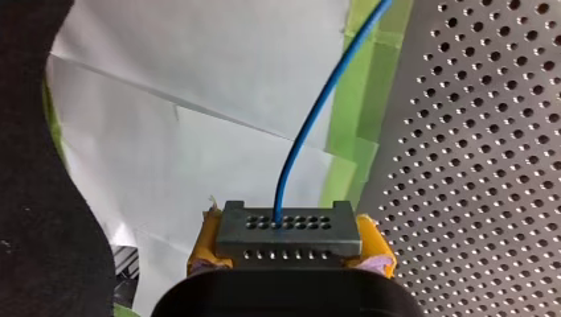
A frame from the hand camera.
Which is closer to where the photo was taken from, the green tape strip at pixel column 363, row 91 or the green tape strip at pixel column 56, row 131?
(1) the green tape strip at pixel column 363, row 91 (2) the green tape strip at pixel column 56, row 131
1
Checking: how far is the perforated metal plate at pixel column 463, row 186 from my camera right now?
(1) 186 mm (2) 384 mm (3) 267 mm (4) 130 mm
2
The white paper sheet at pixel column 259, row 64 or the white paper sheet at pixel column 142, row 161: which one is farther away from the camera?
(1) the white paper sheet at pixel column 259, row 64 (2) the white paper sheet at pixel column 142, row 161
2
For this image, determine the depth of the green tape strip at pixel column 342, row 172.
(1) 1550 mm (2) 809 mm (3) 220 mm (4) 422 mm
4
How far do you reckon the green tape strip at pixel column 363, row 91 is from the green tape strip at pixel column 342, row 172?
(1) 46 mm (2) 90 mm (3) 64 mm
2
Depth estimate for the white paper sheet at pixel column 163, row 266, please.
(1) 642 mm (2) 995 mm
1
